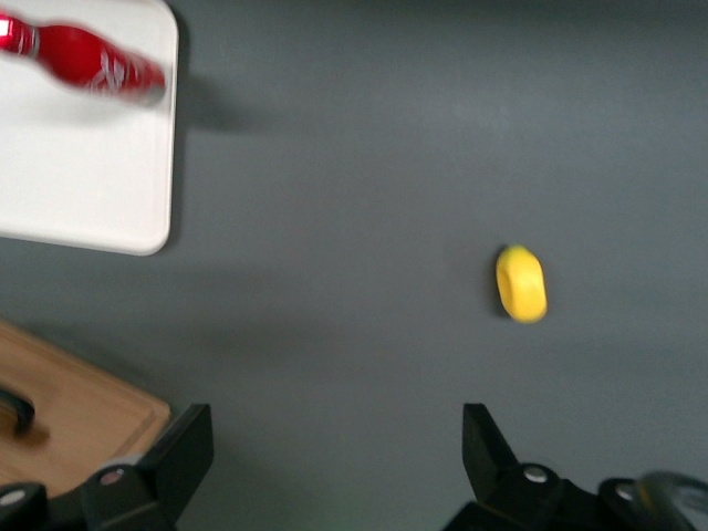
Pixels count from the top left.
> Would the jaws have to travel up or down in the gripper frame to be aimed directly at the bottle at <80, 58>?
up
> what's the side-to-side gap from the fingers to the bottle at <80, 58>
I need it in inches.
8.3 inches to the left
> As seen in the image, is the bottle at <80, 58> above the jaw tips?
yes
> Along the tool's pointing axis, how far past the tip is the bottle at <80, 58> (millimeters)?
about 201 millimeters
